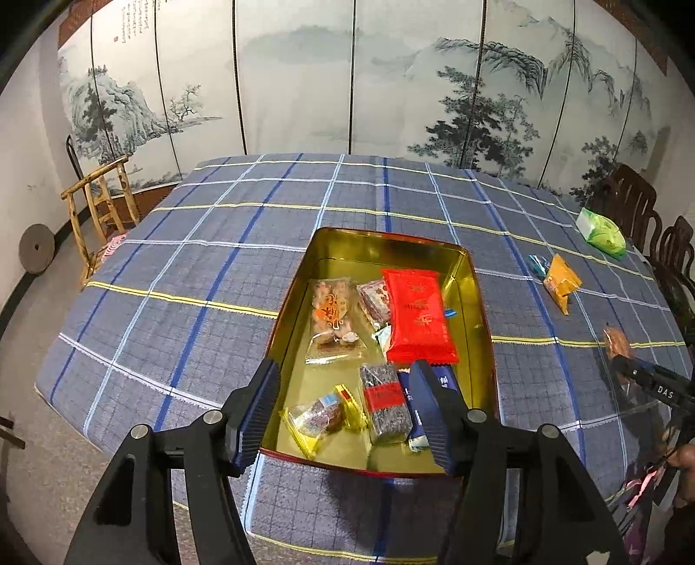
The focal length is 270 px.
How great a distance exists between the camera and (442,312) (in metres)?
0.23

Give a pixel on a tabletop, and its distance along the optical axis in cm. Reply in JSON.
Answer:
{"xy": [269, 244], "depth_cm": 35.3}

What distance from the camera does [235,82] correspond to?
813 millimetres

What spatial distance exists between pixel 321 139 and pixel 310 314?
103.0cm

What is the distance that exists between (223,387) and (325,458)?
0.364 feet

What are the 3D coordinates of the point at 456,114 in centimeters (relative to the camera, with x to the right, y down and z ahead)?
(45.1, -73.9, 84.5)

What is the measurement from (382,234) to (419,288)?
79 millimetres

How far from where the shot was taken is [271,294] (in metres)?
0.29

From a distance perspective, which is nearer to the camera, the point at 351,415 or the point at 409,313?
the point at 351,415

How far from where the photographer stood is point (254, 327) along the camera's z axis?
0.861 ft

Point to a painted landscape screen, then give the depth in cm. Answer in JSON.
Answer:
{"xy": [348, 78], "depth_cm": 80.4}

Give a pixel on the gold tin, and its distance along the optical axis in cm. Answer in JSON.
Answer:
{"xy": [470, 278], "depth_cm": 25.8}

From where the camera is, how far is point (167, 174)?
1193 millimetres

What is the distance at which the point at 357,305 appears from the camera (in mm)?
276

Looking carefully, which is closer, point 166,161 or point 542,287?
point 542,287

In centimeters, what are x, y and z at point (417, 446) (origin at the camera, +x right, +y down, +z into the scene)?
(5.4, 11.4, 17.5)

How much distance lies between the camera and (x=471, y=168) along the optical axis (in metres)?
1.02

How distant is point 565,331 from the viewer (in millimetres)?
262

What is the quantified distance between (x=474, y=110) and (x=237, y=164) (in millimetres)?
938
